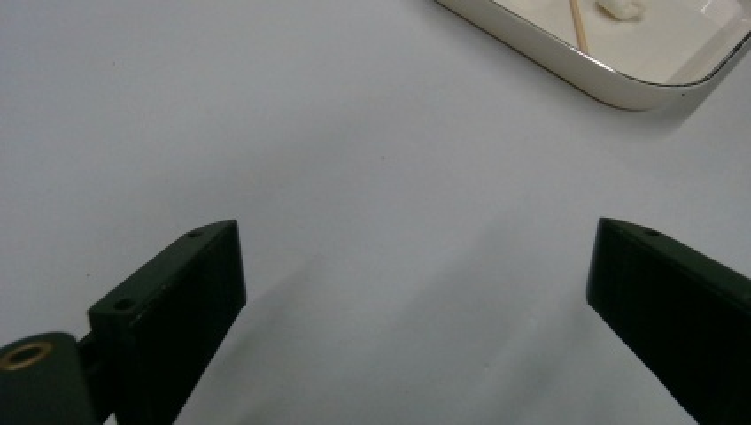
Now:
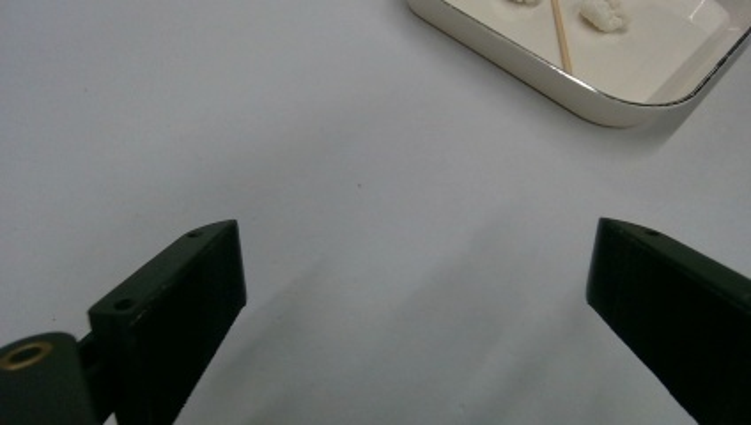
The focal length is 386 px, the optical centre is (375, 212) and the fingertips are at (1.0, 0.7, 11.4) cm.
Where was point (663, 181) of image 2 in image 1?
[680, 161]
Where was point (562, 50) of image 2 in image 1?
[579, 37]
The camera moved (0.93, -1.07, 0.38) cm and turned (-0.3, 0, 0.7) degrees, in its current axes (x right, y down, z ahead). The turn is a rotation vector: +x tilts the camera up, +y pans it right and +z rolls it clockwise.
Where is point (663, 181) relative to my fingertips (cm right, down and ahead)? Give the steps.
In image 1: (680, 161)
Lens distortion: small
Corrected for the turn = (680, 161) rotated by (0.3, 0, -0.7) degrees = (680, 155)
Shift in y = 155 - 181 = -26 px
Pixels from centre = 155 - 212 = -57 px
Depth = (focal length * move down - pixels from centre * move ahead) / shift = (386 * (-1.07) - (-57) * 0.38) / (-26) = (-413.02 - (-21.66)) / (-26) = -391.36 / (-26) = 15.1 cm
Right of the camera = (x - centre x) * depth / focal length = (663 - 375) * 15.1 / 386 = 11.3 cm
Down from the camera = (y - centre y) * depth / focal length = (181 - 212) * 15.1 / 386 = -1.2 cm
From the fingertips = (right, down, depth) - fingertips = (11.3, -1.2, 15.1) - (1.0, 0.7, 11.4) = (10.3, -1.9, 3.7) cm
Between the fingers? no
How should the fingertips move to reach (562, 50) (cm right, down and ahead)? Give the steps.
In image 1: (579, 37)
Lens distortion: small
Corrected for the turn = (579, 37) rotated by (0.3, 0, -0.7) degrees = (577, 32)
Shift in y = 32 - 50 = -18 px
Pixels from centre = 32 - 212 = -180 px
Depth = (focal length * move down - pixels from centre * move ahead) / shift = (386 * (-1.07) - (-180) * 0.38) / (-18) = (-413.02 - (-68.4)) / (-18) = -344.62 / (-18) = 19.1 cm
Right of the camera ≈ 9.4 cm
Down from the camera ≈ -8.2 cm
From the fingertips = (right, down, depth) - fingertips = (9.4, -8.2, 19.1) - (1.0, 0.7, 11.4) = (8.4, -8.9, 7.7) cm
Between the fingers? no
